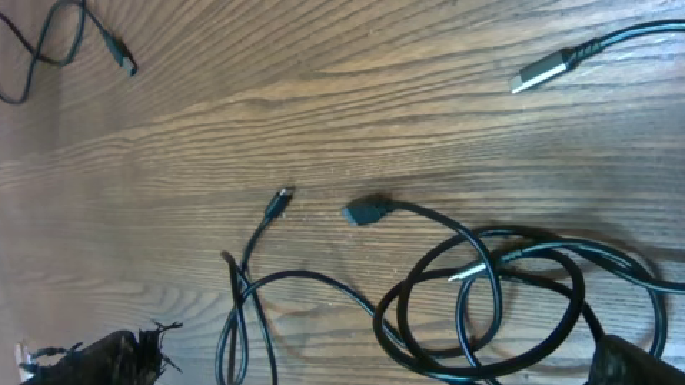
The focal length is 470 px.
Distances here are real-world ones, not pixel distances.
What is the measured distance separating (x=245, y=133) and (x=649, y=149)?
0.870 ft

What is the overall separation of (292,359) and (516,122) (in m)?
0.27

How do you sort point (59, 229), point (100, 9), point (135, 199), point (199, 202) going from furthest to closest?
1. point (59, 229)
2. point (135, 199)
3. point (100, 9)
4. point (199, 202)

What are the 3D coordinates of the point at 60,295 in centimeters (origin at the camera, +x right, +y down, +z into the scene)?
(-38.8, 14.2, 66.7)

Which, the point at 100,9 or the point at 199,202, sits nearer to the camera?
the point at 199,202

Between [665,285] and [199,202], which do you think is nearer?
[665,285]

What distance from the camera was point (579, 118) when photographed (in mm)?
210

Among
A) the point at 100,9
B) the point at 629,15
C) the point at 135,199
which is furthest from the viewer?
the point at 135,199

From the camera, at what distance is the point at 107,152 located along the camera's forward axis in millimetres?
492

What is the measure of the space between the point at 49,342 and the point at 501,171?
2.534 ft

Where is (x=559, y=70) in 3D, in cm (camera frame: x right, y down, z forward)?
(10.0, -5.6, 20.5)

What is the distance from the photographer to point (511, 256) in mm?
233

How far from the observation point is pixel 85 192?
0.55 m

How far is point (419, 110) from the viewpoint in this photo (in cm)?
26.1

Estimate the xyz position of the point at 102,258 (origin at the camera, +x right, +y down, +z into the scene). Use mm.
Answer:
(-278, 76, 559)

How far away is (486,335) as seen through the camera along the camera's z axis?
0.26 meters

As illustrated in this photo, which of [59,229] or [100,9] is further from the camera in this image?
[59,229]

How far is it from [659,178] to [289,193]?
22.9 centimetres

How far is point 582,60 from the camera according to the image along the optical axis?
20.2 centimetres

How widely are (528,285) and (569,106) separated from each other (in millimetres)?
97

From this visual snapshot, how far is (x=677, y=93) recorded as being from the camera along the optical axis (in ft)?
0.60

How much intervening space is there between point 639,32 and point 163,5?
0.34 metres

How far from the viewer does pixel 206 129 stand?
0.38 metres
